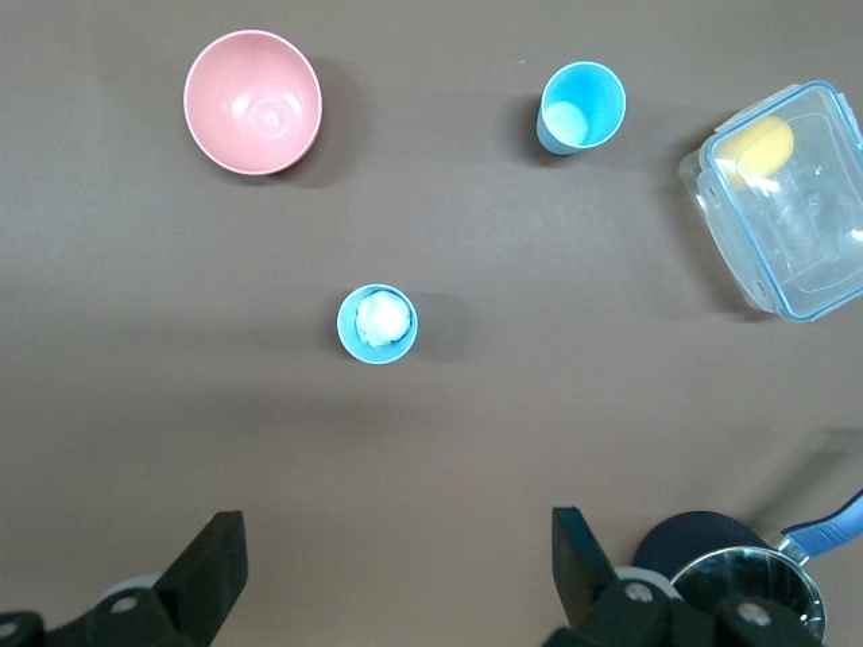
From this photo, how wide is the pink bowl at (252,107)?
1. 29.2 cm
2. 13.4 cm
2. 13.4 cm
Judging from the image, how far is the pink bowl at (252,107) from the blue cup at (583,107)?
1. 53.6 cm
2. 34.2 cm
2. 34.2 cm
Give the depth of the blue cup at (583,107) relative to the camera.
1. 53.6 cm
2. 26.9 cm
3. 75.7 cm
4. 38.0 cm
1. 53.6 cm
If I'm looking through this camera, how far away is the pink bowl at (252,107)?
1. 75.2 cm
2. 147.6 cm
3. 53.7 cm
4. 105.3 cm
3. 53.7 cm
